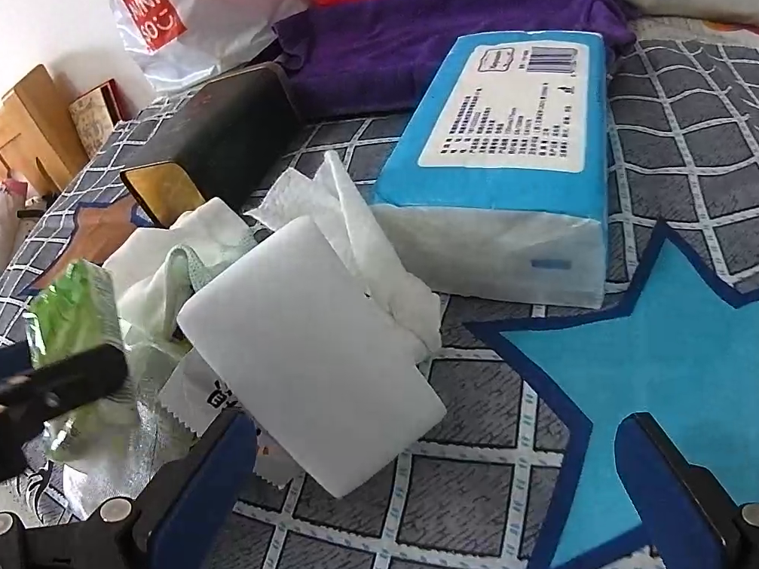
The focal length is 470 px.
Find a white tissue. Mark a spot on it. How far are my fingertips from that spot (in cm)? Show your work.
Where the fingertips would meet: pixel (439, 414), depth: about 12.9 cm
White tissue: pixel (331, 200), depth: about 16.8 cm
Forward = object depth - fingertip depth = 16.8 - 12.9 = 3.9 cm
Right of the fingertips: about -4.0 cm
Down from the fingertips: about -6.8 cm
Total distance = sqrt(forward^2 + right^2 + down^2) = sqrt(3.9^2 + (-4.0)^2 + (-6.8)^2) = 8.8 cm
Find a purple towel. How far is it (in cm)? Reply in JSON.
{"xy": [356, 56], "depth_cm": 40.1}
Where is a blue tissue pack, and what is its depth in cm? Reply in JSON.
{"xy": [490, 193], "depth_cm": 16.0}
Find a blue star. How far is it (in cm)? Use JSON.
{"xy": [720, 363], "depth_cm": 15.0}
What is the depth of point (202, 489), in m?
0.078
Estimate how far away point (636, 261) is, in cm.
19.5
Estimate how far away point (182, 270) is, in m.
0.172
